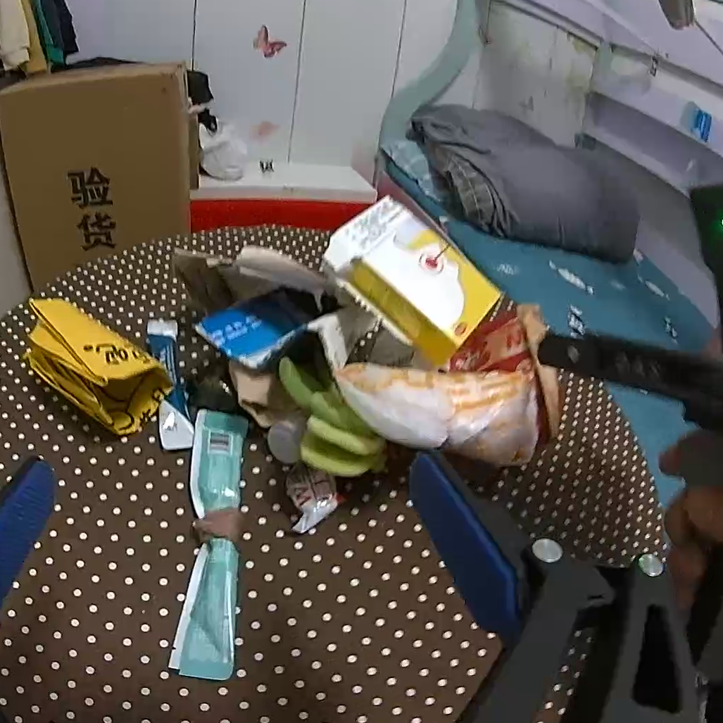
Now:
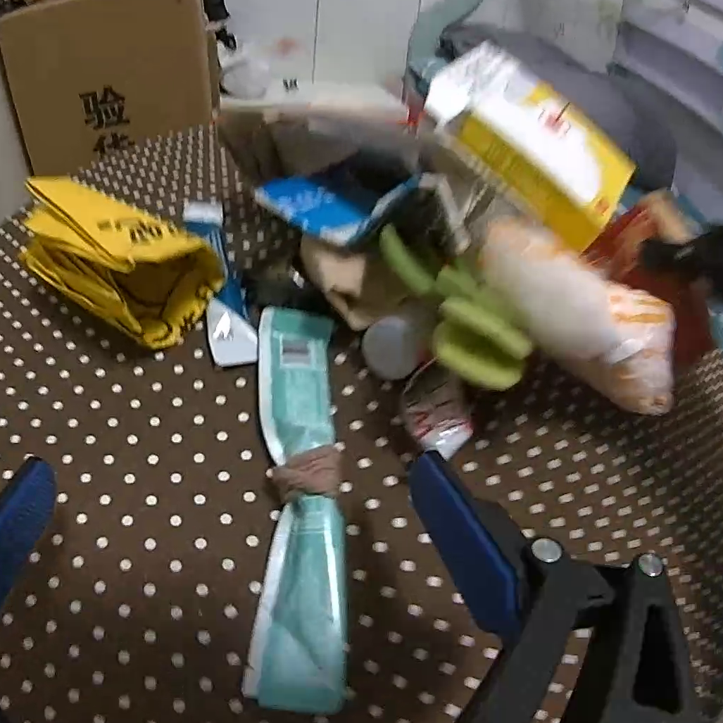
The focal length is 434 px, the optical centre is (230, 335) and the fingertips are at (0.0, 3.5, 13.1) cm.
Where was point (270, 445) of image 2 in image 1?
[195, 505]
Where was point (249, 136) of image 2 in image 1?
[199, 271]
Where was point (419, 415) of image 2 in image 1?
[300, 490]
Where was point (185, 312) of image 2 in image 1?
[144, 408]
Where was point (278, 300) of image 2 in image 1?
[211, 403]
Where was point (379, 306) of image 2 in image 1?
[280, 411]
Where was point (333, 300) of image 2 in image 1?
[245, 407]
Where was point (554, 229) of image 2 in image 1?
[421, 346]
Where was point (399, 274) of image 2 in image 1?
[290, 393]
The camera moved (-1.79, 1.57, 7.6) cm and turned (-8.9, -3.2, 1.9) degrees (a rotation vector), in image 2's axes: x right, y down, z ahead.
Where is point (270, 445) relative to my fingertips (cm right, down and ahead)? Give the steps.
In image 1: (195, 505)
Lens distortion: too large to triangulate
Estimated depth ≈ 15.3 cm
Right of the camera = (x − centre x) × depth / focal length = (270 − 230) × 15.3 / 434 = 1.4 cm
Down from the camera = (y − centre y) × depth / focal length = (445 − 335) × 15.3 / 434 = 3.9 cm
Offset = (right, down, depth) − fingertips = (1.4, 3.9, 15.3) − (0.0, 3.5, 13.1) = (1.4, 0.4, 2.2) cm
Would closing now pinch that exact spot? no
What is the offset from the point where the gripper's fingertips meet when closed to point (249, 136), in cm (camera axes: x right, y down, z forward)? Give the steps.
In image 1: (199, 271)
Lens distortion: too large to triangulate
Estimated depth ≈ 19.7 cm
Right of the camera ≈ 0.9 cm
Down from the camera ≈ -9.8 cm
Offset = (right, down, depth) − fingertips = (0.9, -9.8, 19.7) − (0.0, 3.5, 13.1) = (0.9, -13.3, 6.6) cm
Would closing now pinch that exact spot? no
